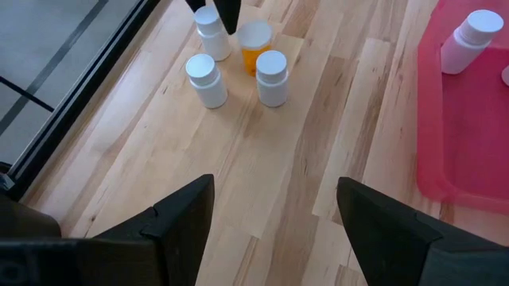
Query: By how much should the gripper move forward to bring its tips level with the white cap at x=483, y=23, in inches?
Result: Something like 8.9 in.
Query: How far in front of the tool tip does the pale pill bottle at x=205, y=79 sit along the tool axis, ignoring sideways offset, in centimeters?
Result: Still 21.9 cm.
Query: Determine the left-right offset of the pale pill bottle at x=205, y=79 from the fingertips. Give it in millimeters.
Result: Probably 71 mm left.
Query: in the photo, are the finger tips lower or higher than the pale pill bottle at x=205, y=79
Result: In the photo, the finger tips appear lower than the pale pill bottle at x=205, y=79.
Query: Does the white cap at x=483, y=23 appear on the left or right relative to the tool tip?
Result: Right, judging by the image.
